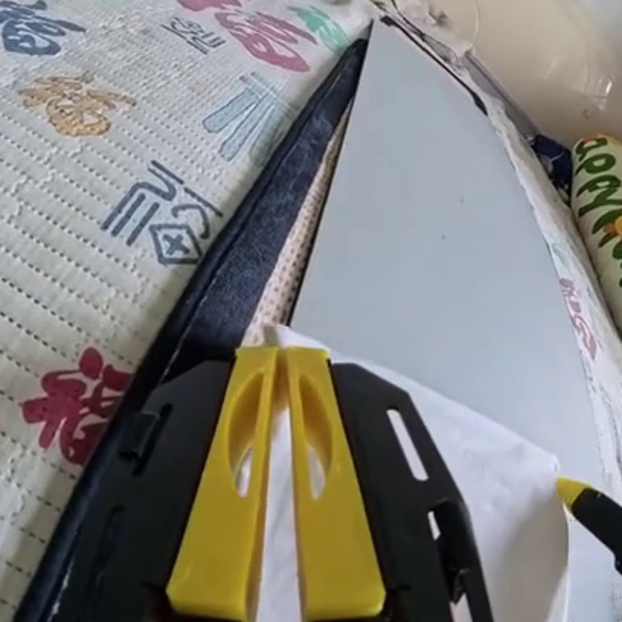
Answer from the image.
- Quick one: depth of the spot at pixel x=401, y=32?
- 167.8 cm
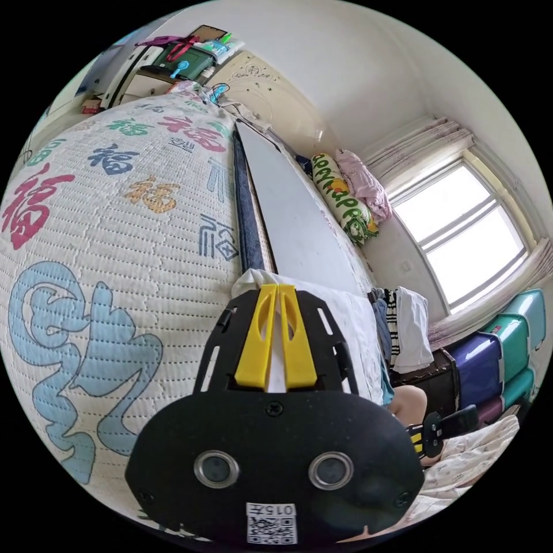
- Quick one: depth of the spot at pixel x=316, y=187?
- 216.1 cm
